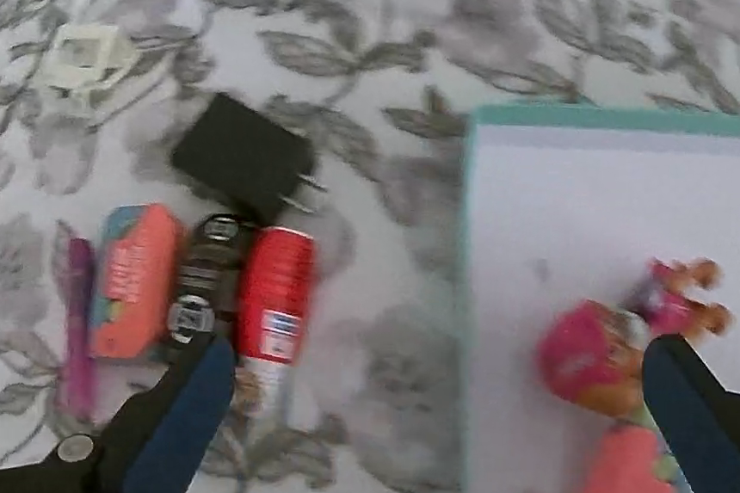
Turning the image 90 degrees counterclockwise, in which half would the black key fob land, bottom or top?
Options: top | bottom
bottom
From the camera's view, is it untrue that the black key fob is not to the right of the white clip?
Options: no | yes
yes
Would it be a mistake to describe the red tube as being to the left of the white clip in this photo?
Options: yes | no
yes
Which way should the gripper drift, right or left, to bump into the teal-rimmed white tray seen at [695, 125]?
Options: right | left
right
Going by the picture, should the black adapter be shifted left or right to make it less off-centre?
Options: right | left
right
